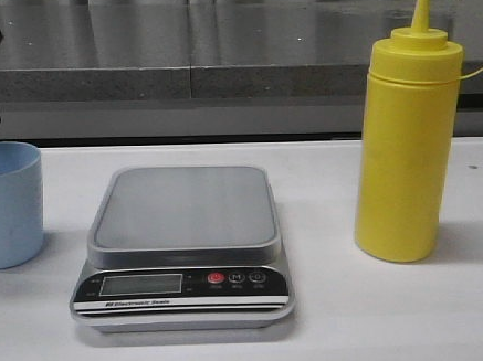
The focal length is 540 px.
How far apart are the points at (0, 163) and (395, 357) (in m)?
0.341
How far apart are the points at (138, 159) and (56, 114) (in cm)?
12.1
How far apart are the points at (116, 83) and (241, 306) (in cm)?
37.0
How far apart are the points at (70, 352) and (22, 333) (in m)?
0.041
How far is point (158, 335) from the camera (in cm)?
35.5
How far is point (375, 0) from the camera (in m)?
1.228
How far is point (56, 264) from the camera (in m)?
0.435
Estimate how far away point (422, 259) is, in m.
0.427
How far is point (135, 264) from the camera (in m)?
0.384
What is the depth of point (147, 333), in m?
0.355
